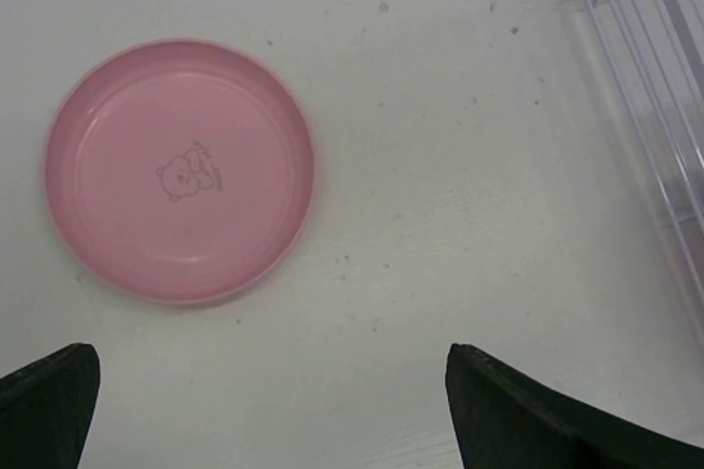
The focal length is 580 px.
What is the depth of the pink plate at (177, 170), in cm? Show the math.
Real span ≈ 19.6 cm
Edge pixels: (45, 171), (314, 171)
Span in pixels = 314 - 45 = 269 px
Distance = focal length * real span / span in pixels = 580 * 19.6 / 269 = 42.3 cm
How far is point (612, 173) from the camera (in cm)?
45.1
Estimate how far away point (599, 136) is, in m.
0.454
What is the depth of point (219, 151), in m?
0.437
